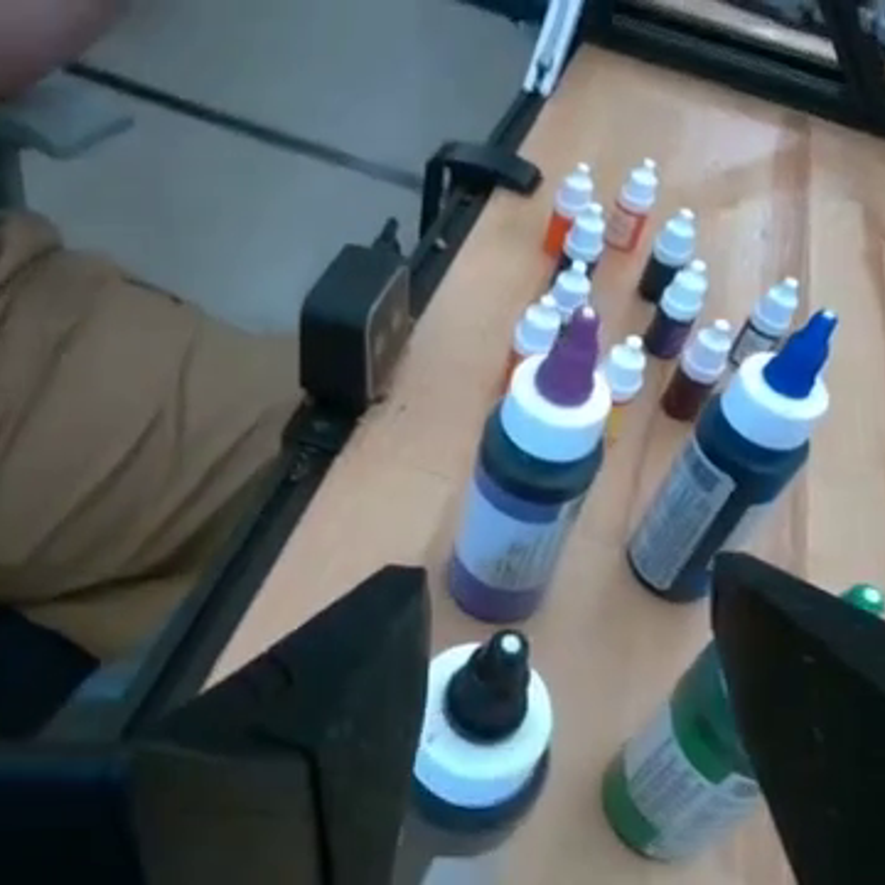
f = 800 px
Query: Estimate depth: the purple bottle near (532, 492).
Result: 0.217 metres
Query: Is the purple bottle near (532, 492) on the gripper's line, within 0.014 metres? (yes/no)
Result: no
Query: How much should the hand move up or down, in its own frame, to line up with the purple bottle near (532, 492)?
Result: down: 0.032 metres
